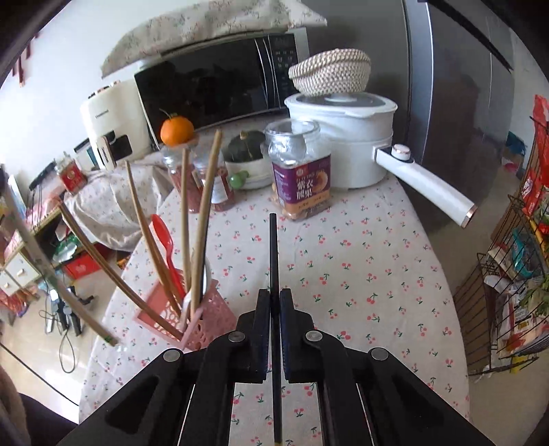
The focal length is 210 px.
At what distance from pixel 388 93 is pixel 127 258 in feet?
3.225

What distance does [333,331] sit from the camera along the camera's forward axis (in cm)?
23.9

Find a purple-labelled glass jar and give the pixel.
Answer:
(302, 172)

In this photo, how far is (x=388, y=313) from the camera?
9.37 inches

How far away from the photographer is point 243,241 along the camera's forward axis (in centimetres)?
36.4

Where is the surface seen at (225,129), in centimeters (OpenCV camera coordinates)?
(-15.2, -33.7, 56.0)

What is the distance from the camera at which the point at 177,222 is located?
1.407 feet

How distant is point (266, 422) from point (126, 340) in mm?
249

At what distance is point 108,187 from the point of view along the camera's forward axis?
0.510 meters

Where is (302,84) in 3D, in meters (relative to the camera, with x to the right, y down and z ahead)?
(0.053, -0.310, 0.331)

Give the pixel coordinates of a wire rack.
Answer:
(508, 274)

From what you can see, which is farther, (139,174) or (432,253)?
(139,174)

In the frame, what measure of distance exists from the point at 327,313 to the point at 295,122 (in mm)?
294

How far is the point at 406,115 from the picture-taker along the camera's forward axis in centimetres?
38.0

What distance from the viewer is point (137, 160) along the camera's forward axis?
0.534 meters

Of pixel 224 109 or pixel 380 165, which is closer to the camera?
pixel 380 165

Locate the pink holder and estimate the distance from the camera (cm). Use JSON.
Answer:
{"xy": [209, 317], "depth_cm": 19.4}

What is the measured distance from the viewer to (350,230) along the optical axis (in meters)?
0.346

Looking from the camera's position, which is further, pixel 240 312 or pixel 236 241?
pixel 236 241

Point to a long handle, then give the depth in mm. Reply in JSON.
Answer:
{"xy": [430, 185], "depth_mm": 250}

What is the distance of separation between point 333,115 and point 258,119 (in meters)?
0.356

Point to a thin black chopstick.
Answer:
(273, 247)

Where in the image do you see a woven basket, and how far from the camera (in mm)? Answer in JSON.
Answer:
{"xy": [331, 70], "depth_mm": 272}
